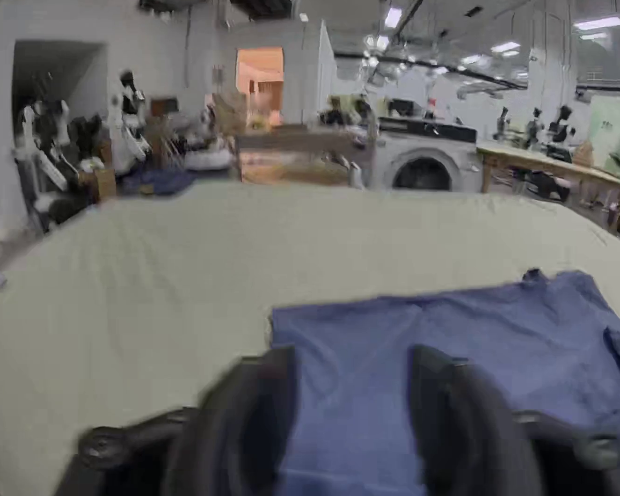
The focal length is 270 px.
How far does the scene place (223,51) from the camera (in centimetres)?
495.2

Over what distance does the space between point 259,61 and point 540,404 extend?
706.0cm

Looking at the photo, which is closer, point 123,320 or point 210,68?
point 123,320

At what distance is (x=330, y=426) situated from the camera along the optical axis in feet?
0.733

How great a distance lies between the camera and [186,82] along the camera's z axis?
15.707ft

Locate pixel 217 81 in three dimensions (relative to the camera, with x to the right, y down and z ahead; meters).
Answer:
(-2.258, -3.765, 5.171)

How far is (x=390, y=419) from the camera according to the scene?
0.730 feet

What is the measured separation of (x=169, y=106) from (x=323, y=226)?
5447mm

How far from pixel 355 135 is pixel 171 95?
5.301m

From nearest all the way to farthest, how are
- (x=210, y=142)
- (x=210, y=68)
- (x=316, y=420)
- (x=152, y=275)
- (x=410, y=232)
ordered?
1. (x=316, y=420)
2. (x=152, y=275)
3. (x=410, y=232)
4. (x=210, y=142)
5. (x=210, y=68)

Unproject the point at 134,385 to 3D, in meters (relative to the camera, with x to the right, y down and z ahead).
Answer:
(-0.212, 0.163, 0.249)

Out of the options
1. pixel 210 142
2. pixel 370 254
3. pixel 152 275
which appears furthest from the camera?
pixel 210 142

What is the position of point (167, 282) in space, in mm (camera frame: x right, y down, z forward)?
(-247, 62, 423)

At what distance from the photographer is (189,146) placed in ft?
11.598

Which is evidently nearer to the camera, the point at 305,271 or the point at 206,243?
the point at 305,271

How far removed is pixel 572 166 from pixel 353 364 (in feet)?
7.067

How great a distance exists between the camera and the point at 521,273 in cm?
42.5

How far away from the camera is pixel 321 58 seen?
526.1 centimetres

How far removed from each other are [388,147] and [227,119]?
2.989 feet

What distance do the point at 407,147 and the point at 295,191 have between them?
726 mm

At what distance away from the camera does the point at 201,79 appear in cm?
478.8

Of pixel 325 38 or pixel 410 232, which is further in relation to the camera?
pixel 325 38

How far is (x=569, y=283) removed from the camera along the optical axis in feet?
1.083
